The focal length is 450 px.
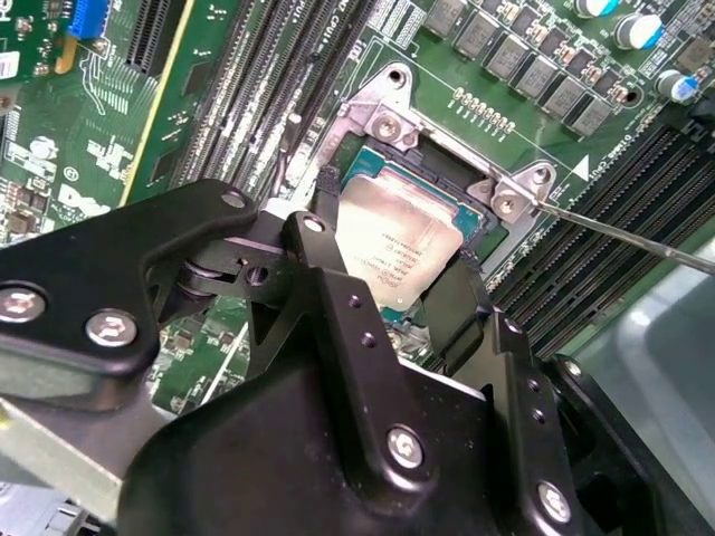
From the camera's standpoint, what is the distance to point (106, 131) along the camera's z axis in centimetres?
14.9

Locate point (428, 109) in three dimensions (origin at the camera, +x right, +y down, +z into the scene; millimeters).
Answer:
(22, -48, 136)

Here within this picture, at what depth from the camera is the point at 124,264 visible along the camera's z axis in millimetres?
72

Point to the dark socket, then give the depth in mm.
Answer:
(437, 160), 144 mm

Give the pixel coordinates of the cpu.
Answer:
(393, 237)

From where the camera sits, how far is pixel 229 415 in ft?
0.197

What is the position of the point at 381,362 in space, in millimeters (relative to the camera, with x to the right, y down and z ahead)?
(4, 16, 74)

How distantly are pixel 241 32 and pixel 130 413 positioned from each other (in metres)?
0.110

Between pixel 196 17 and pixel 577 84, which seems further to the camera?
pixel 577 84

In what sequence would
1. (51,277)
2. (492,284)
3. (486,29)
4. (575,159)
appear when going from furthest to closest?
1. (492,284)
2. (575,159)
3. (486,29)
4. (51,277)

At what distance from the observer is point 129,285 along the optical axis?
6.9 cm

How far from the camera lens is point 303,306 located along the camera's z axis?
0.293 ft

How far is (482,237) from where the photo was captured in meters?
0.155

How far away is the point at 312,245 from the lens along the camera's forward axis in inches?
3.98

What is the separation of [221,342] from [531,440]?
14.7cm

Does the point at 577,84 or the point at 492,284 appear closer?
the point at 577,84

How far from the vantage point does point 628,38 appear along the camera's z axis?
11.6cm

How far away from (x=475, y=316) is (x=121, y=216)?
9.1 centimetres

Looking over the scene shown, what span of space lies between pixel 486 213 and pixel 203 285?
0.094m
